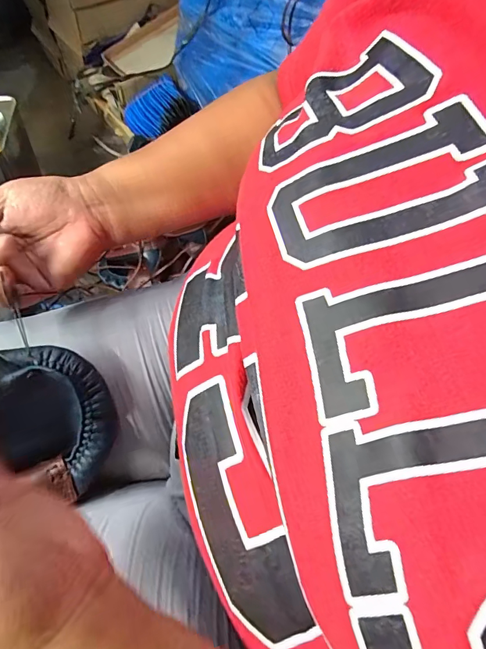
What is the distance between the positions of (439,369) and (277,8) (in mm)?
608

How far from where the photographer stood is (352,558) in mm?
136

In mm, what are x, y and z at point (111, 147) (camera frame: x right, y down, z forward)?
(-331, -447, 1003)

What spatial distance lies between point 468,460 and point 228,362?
0.11 m

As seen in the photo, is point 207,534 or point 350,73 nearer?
point 350,73

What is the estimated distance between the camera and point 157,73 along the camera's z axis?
76.1cm

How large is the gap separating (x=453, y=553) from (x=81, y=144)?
1085 mm

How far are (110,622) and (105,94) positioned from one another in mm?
957

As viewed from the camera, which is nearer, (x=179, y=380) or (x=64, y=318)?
(x=179, y=380)

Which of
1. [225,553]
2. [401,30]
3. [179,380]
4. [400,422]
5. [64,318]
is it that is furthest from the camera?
[64,318]

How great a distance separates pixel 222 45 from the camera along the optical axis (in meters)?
0.63

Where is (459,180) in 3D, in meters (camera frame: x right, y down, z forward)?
(0.073, -0.049, 0.147)

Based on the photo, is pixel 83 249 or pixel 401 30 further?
pixel 83 249

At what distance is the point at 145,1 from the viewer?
2.840 ft

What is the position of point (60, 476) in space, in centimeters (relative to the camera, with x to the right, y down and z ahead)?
(-13.0, 10.6, 30.5)

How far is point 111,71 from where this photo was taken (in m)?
0.89

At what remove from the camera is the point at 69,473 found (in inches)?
12.02

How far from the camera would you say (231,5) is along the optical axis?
59.0cm

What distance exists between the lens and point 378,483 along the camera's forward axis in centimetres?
13.4

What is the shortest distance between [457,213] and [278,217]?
0.216ft

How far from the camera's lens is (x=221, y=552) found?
0.21 metres

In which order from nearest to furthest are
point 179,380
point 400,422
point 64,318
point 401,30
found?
point 400,422, point 401,30, point 179,380, point 64,318

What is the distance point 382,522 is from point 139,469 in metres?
0.26
